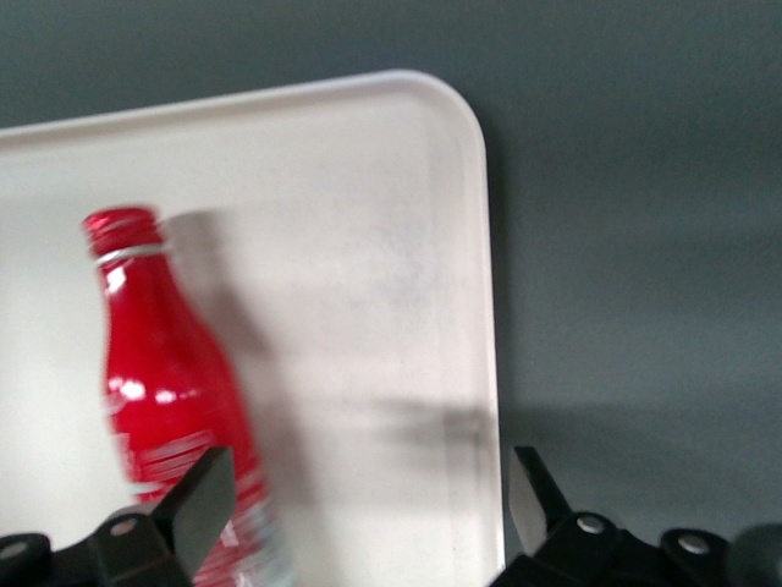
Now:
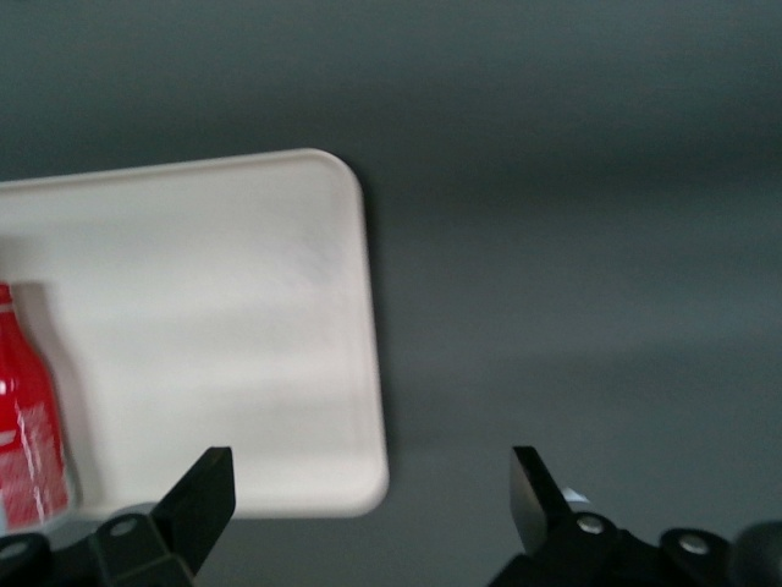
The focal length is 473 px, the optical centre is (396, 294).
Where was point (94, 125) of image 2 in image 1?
[75, 52]
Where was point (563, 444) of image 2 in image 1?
out of view
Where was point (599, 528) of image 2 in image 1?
on the gripper
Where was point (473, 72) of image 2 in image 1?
out of view
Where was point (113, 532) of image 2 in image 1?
on the gripper
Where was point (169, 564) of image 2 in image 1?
on the gripper
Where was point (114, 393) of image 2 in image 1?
[100, 466]
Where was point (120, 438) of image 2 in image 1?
hidden
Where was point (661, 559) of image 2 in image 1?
on the gripper
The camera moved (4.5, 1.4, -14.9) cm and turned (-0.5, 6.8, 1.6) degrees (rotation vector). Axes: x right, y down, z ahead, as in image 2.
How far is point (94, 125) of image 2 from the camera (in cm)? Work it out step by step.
In image 1: (75, 52)
Lens distortion: small
With the camera's turn undone = (75, 52) rotated by (0.5, -6.8, -1.6) degrees = (-24, 34)
Parallax in x = -24 - 94 = -118 px
Pixels from centre = -24 - 396 = -420 px
Depth = (focal length * move right - pixels from centre * move ahead) / parallax = (473 * 4.5 - (-420) * (-14.9)) / (-118) = (2128.5 - 6258) / (-118) = -4129.5 / (-118) = 35.0 cm
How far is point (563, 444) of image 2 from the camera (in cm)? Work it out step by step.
In image 1: out of view, so can't triangulate
Estimated depth ~ 35.7 cm
